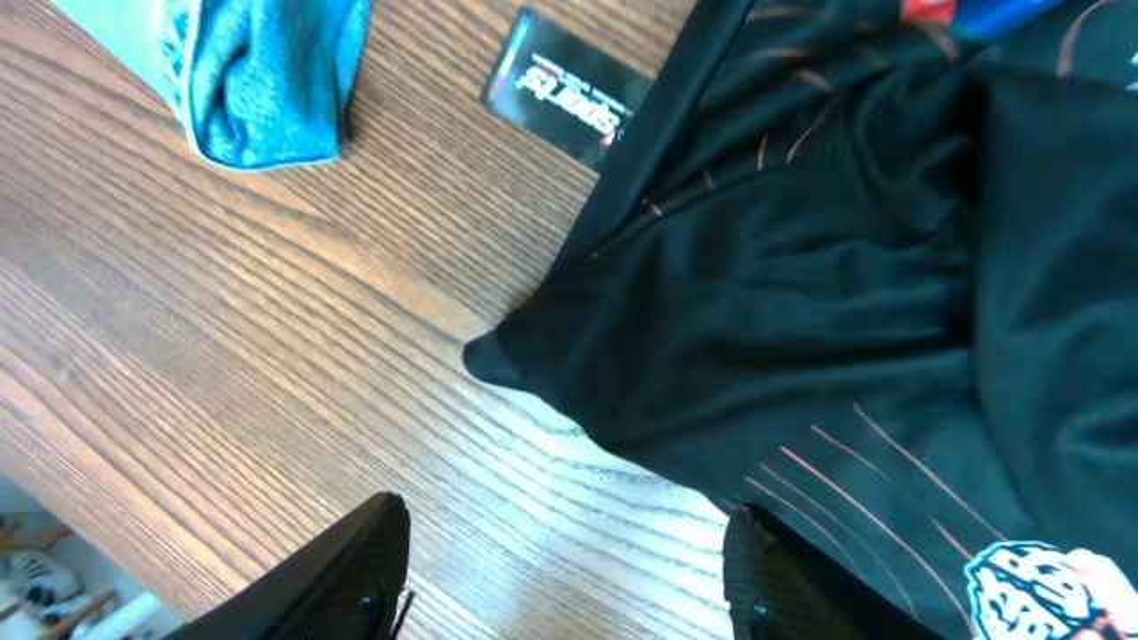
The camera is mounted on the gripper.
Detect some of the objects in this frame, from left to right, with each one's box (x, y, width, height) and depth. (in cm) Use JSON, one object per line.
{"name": "light blue cloth", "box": [53, 0, 319, 171], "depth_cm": 16.7}
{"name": "black cloth", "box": [466, 0, 672, 638], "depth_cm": 15.6}
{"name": "black card", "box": [482, 9, 169, 160], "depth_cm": 17.0}

